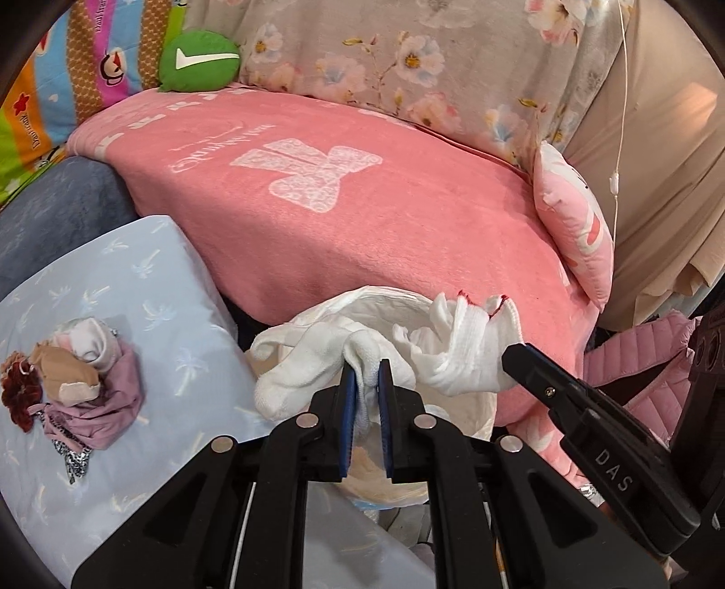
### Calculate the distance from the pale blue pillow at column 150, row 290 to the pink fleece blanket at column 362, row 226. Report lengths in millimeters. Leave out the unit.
302

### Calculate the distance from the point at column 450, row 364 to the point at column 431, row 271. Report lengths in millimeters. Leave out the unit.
223

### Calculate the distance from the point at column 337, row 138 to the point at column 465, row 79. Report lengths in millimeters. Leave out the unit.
462

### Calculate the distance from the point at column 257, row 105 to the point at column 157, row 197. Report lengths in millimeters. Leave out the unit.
452

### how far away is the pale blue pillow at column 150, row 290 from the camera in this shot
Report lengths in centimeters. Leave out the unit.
26.9

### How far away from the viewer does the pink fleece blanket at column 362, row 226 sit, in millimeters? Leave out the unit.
385

